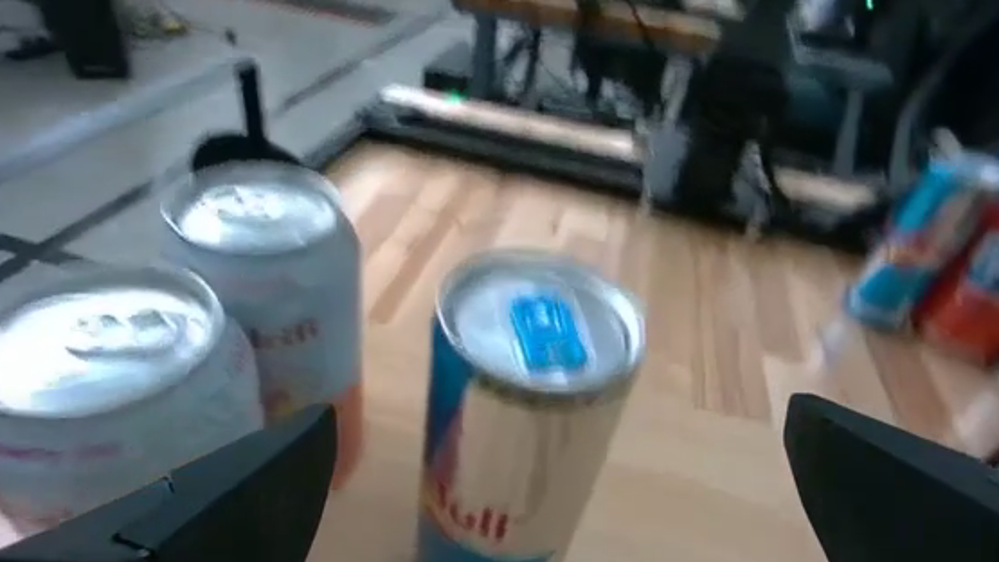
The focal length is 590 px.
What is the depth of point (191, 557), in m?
0.066
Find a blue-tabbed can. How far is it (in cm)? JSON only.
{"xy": [965, 182], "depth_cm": 41.2}
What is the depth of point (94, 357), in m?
0.133
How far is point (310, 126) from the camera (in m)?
2.756
